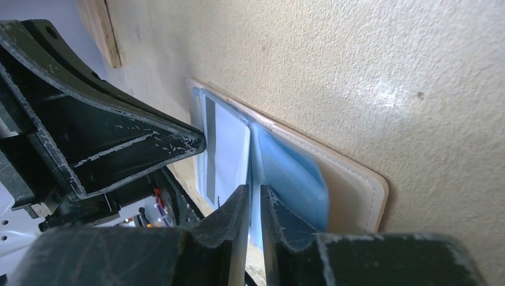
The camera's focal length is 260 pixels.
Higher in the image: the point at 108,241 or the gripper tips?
The gripper tips.
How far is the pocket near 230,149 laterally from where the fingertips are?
Left by 1.5 cm.
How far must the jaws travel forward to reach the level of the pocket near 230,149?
2.7 cm.
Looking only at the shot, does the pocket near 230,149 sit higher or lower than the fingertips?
Higher.
